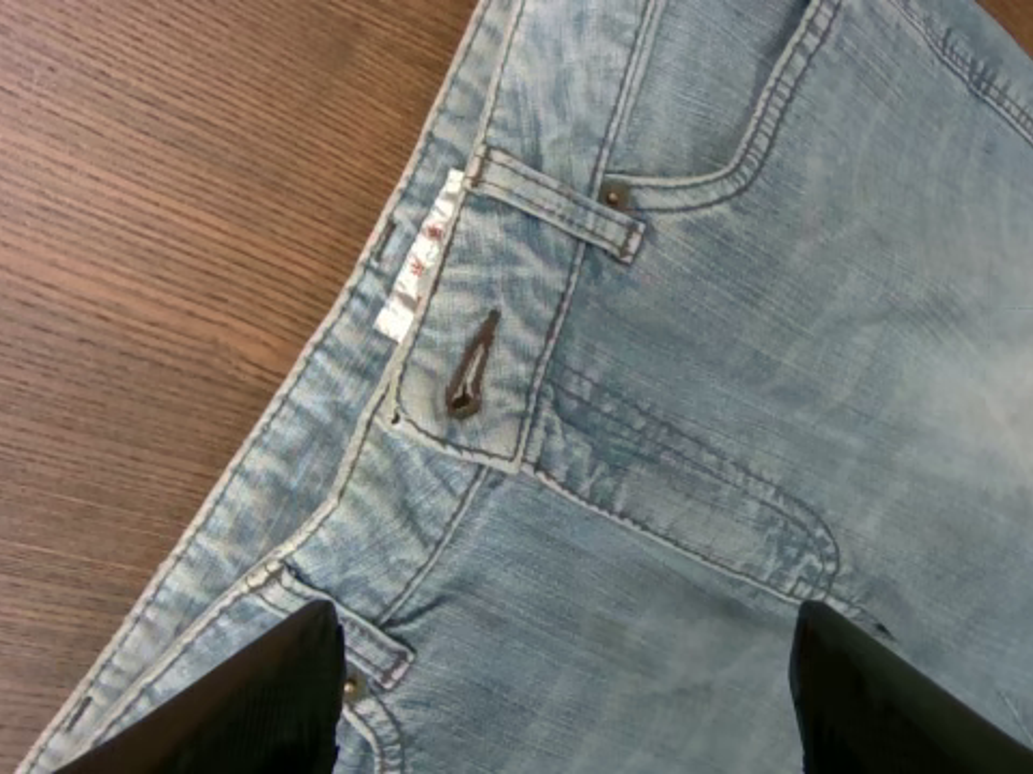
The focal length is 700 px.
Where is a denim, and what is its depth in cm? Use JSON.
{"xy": [870, 379], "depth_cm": 24.7}
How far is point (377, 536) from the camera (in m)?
0.20
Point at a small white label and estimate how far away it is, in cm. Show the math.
Location: (422, 259)
Endpoints: (387, 335), (461, 177)
Apparent size = sqrt((461 - 387)**2 + (335 - 177)**2) = 174 px
Actual size ~ 4.9 cm
Distance from the camera = focal length * actual size / apparent size = 700 * 4.9 / 174 = 19.7 cm
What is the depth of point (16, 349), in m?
0.17
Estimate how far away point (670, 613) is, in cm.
23.7
